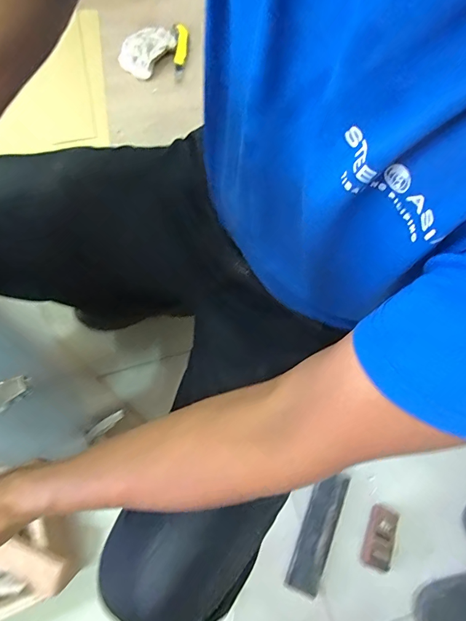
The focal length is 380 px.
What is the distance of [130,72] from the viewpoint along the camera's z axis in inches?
39.26

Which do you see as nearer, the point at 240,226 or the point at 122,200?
the point at 240,226

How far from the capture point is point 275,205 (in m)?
0.285

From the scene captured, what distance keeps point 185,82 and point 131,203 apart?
0.719 metres

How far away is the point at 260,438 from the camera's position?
0.264 metres

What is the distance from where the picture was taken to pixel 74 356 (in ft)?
2.612

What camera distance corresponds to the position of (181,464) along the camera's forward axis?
0.926 ft

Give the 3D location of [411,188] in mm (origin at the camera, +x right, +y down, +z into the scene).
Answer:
(85, -58, 180)

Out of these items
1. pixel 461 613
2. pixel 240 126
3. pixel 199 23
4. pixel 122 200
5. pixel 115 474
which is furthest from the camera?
pixel 199 23

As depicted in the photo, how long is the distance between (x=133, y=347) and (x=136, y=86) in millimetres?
686

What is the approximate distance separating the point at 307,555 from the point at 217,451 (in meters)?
0.574

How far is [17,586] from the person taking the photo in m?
0.590

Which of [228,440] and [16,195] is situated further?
[16,195]

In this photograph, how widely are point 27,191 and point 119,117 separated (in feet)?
2.246

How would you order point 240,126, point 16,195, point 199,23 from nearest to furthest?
point 240,126, point 16,195, point 199,23

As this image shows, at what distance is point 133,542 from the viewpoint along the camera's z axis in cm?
32.3

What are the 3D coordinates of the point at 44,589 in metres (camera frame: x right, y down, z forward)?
(-0.290, 0.429, 0.584)

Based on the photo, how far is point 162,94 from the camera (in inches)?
38.93

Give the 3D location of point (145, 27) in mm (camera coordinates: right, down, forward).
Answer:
(-232, -749, 1004)

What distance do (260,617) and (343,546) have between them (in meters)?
0.203

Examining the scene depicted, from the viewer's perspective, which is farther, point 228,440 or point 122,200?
point 122,200

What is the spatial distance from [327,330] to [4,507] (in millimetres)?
342

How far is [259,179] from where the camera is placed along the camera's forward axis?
28.3cm
